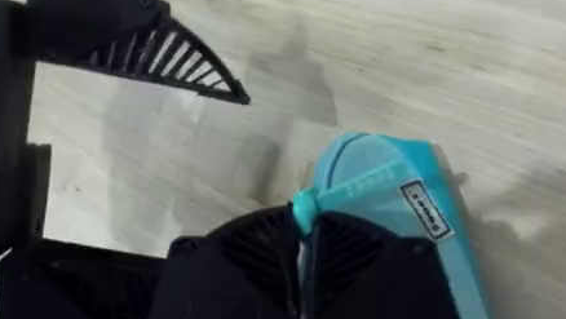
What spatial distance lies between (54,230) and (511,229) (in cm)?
39.7

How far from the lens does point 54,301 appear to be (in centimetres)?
22.9

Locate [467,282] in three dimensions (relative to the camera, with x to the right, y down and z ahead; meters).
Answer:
(0.092, 0.061, 0.230)

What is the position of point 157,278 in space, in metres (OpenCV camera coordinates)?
(-0.066, 0.062, 0.248)

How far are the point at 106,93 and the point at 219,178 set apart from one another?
0.154 m

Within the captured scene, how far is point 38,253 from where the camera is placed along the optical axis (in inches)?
9.21

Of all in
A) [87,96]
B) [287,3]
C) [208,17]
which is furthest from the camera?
[87,96]

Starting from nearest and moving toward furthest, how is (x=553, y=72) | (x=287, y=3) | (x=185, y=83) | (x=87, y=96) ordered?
(x=185, y=83) → (x=553, y=72) → (x=287, y=3) → (x=87, y=96)

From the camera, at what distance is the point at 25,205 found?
0.241 metres

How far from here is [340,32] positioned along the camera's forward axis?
34.0 centimetres

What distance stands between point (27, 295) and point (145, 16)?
0.143 meters

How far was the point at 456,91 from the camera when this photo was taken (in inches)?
11.63

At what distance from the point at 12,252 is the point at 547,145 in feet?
0.951

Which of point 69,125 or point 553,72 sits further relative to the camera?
point 69,125

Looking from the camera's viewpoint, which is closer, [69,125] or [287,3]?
[287,3]

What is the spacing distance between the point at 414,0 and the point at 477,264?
0.577 feet

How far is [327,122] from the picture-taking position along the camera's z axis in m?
0.335

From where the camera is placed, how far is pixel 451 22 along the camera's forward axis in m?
0.303

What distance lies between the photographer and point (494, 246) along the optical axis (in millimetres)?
273

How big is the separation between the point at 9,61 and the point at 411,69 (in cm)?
22.7

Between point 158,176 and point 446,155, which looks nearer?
point 446,155

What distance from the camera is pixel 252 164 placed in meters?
0.360

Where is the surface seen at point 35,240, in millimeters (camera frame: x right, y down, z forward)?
(-126, 42, 243)
